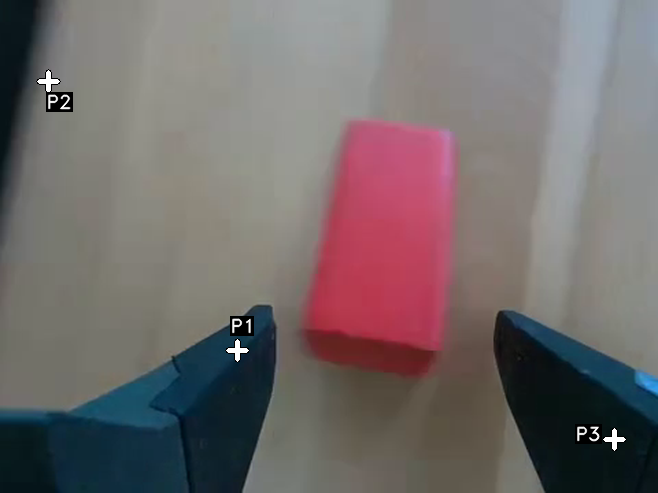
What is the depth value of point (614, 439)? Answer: 6.2 cm.
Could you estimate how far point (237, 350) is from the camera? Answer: 8.0 cm.
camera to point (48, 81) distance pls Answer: 13.4 cm.
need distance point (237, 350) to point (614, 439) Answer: 6.1 cm.
